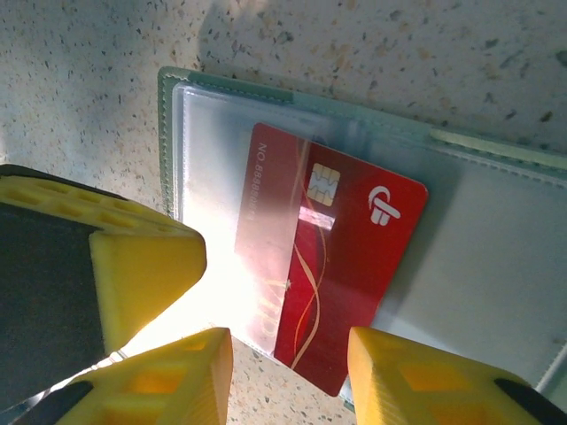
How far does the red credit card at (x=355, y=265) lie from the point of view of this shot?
about 10.1 cm
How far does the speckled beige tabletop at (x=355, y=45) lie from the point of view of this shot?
about 9.3 cm
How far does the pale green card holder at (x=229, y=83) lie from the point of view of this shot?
about 12.0 cm
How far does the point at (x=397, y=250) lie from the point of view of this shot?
about 9.3 cm
